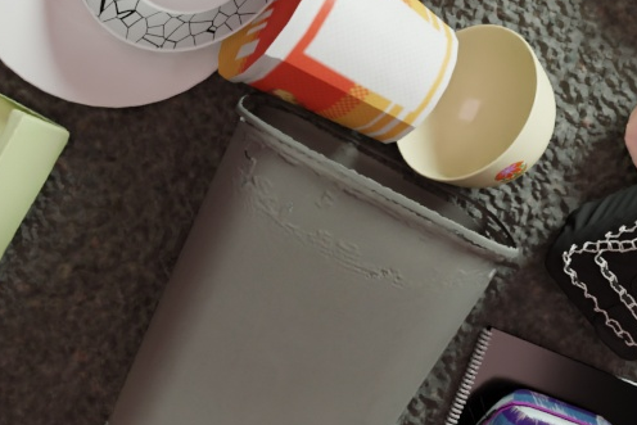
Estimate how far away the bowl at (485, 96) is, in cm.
83.9
